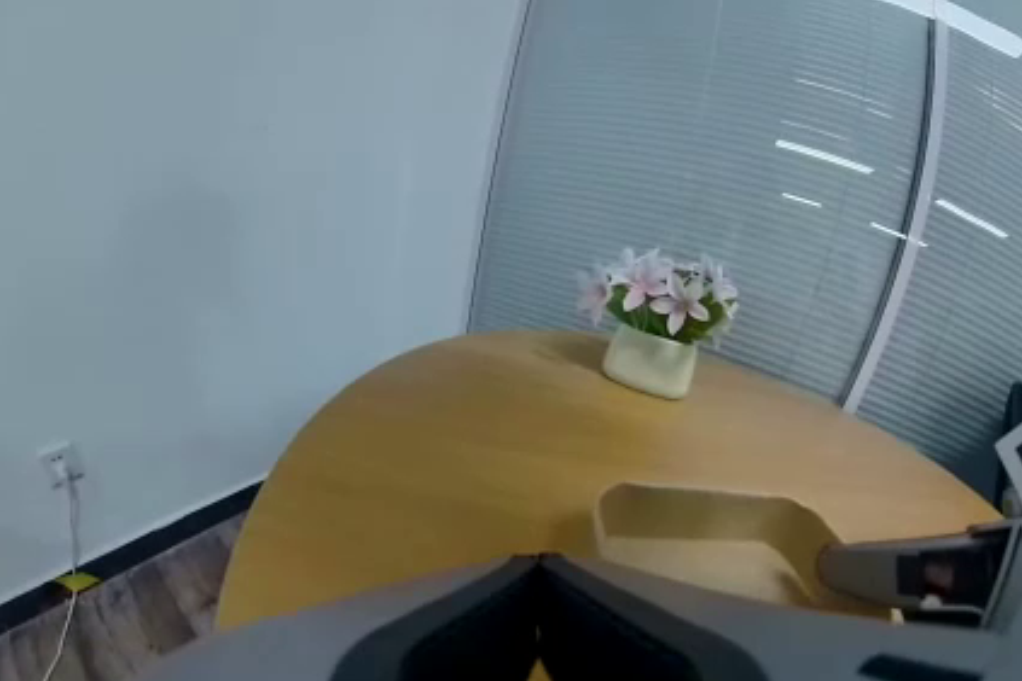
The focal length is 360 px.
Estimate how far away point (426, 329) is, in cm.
113.6
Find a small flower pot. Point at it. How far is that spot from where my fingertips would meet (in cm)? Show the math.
Where the fingertips would meet: at (557, 549), depth ≈ 11.0 cm
Small flower pot: at (639, 361), depth ≈ 45.4 cm
Ahead = object depth - fingertip depth = 45.4 - 11.0 = 34.4 cm
Right of the fingertips ≈ 12.8 cm
Down from the fingertips ≈ -8.0 cm
Straight-line distance = √(ahead² + right² + down²) = √(34.4² + 12.8² + (-8.0)²) = 37.6 cm
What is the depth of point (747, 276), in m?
0.752
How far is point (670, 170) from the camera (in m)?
0.765
